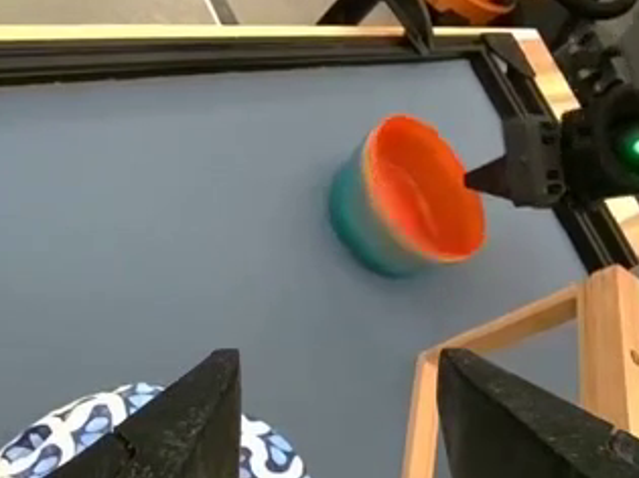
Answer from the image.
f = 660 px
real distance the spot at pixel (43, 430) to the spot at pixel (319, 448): 19.7 centimeters
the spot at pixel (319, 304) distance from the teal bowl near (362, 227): 6.9 centimeters
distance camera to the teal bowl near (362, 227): 49.5 centimeters
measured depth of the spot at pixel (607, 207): 75.3 centimeters
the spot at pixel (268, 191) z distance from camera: 48.8 centimeters
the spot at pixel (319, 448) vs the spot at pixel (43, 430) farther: the spot at pixel (319, 448)
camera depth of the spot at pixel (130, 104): 44.9 centimeters
